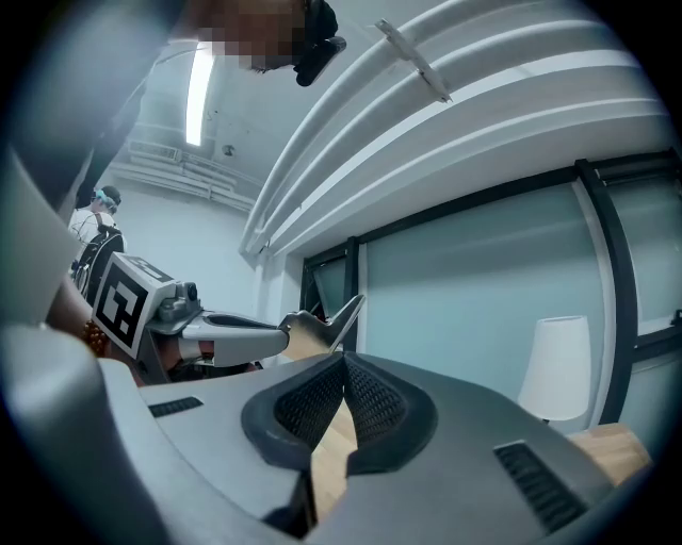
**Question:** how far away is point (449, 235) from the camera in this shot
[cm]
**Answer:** Approximately 86.2 cm.

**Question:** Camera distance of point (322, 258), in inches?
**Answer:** Its depth is about 70.6 in.

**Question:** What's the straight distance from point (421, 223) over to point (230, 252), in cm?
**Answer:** Straight line: 265.9 cm.

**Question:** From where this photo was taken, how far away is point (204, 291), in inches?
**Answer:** Roughly 76.1 in.

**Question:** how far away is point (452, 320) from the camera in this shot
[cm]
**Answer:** Approximately 77.4 cm.

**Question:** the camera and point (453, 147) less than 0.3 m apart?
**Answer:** No

